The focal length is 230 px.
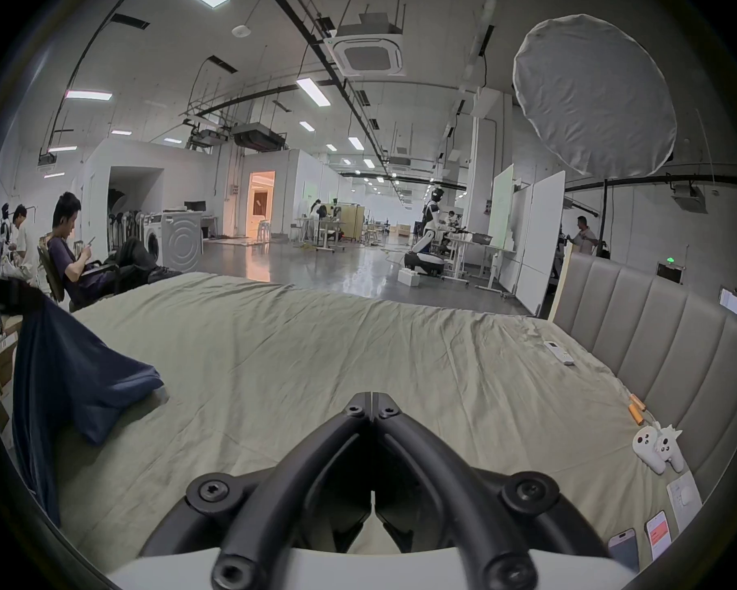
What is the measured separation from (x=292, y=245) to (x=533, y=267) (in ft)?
18.061

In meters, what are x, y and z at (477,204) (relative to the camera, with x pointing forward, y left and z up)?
(5.055, -2.712, 2.259)

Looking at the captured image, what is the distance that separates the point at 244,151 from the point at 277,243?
149.84 inches

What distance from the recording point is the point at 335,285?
3.012 meters

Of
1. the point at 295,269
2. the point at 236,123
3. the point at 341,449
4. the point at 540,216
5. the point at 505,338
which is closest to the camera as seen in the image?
the point at 341,449

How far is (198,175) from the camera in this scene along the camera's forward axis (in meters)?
5.389

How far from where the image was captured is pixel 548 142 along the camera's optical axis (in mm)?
750

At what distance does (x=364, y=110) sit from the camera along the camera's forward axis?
5812 millimetres

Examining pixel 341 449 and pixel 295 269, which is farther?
pixel 295 269

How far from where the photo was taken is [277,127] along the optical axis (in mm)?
5716

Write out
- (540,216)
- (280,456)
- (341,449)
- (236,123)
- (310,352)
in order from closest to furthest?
(341,449), (280,456), (310,352), (540,216), (236,123)

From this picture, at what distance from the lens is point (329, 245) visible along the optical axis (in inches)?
229.89

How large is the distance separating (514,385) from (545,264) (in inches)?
97.44

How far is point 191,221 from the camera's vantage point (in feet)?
6.749

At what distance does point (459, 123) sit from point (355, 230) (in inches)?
182.35

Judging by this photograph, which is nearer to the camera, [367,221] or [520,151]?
[520,151]

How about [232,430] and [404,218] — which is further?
[404,218]

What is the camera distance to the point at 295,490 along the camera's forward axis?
0.046m

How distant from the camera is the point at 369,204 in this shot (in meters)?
6.995

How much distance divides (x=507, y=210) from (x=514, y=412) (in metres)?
3.812

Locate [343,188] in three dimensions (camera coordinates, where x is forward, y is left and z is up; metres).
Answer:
(7.024, 0.820, 3.474)

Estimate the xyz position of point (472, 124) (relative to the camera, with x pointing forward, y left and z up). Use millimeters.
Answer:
(4928, -2911, 4820)

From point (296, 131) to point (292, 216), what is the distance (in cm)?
292.4
